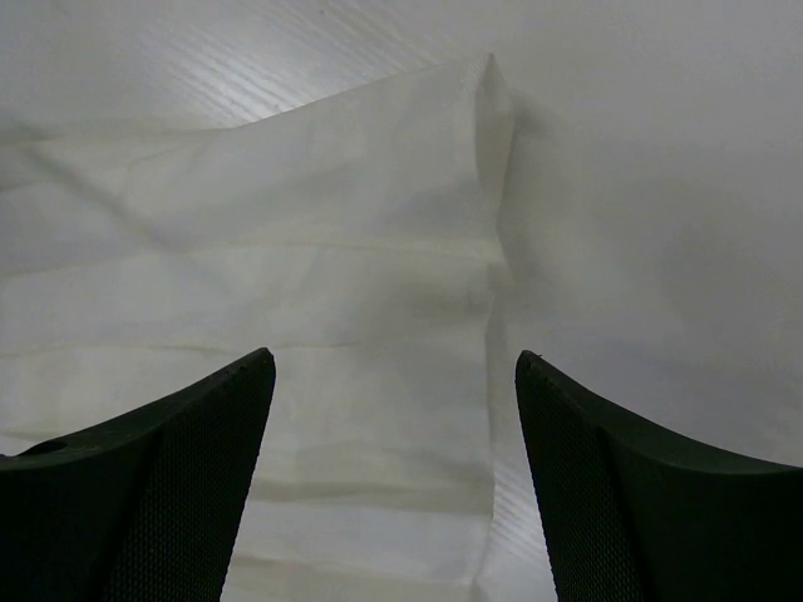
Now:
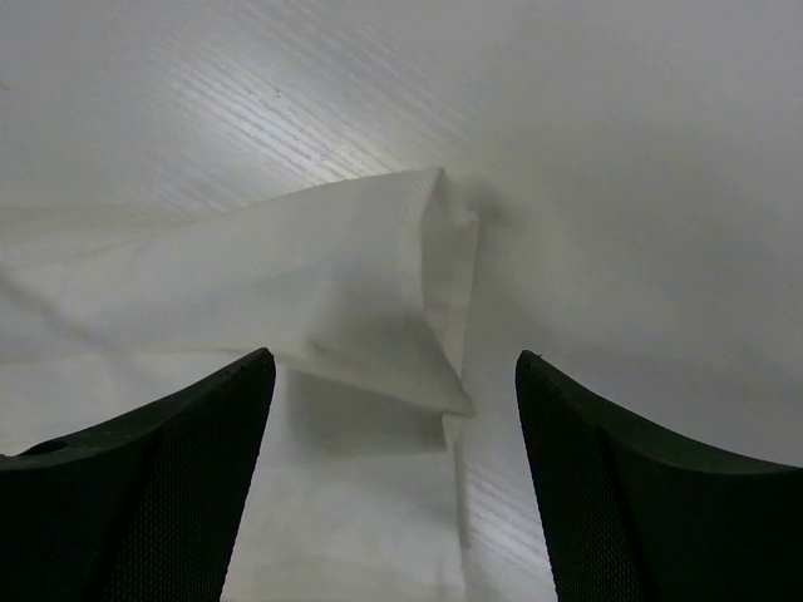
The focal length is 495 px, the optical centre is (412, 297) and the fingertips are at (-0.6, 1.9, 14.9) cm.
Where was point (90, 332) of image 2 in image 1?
[153, 230]
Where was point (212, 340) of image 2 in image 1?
[266, 233]
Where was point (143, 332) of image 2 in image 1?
[201, 229]
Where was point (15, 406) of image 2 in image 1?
[78, 306]
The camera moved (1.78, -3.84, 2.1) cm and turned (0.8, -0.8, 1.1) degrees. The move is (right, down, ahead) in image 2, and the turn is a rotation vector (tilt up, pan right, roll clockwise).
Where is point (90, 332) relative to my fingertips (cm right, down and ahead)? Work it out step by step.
Same point in image 1: (153, 230)
Lens distortion: small
With the camera's turn undone = (153, 230) rotated by (-0.8, 0.8, -1.1) degrees = (161, 242)
Parallax in y = 242 − 332 = -90 px
Pixels from centre = 242 − 297 = -55 px
Depth = (focal length × move down − pixels from centre × move ahead) / parallax = (495 × (-3.84) − (-55) × 2.1) / (-90) = (-1900.8 − (-115.5)) / (-90) = -1785.3 / (-90) = 19.8 cm
Right of the camera ≈ -13.1 cm
Down from the camera ≈ 1.4 cm
Offset = (right, down, depth) − fingertips = (-13.1, 1.4, 19.8) − (-0.6, 1.9, 14.9) = (-12.5, -0.5, 4.9) cm
If I closed now, would that point be between the fingertips? no
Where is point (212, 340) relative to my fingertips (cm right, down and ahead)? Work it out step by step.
Same point in image 1: (266, 233)
Lens distortion: small
With the camera's turn undone = (266, 233) rotated by (-0.8, 0.8, -1.1) degrees = (273, 243)
Parallax in y = 243 − 340 = -97 px
Pixels from centre = 243 − 297 = -54 px
Depth = (focal length × move down − pixels from centre × move ahead) / parallax = (495 × (-3.84) − (-54) × 2.1) / (-97) = (-1900.8 − (-113.4)) / (-97) = -1787.4 / (-97) = 18.4 cm
Right of the camera = (x − centre x) × depth / focal length = (212 − 412) × 18.4 / 495 = -7.4 cm
Down from the camera = (y − centre y) × depth / focal length = (340 − 297) × 18.4 / 495 = 1.6 cm
Offset = (right, down, depth) − fingertips = (-7.4, 1.6, 18.4) − (-0.6, 1.9, 14.9) = (-6.8, -0.3, 3.5) cm
If I closed now, would that point be between the fingertips? no
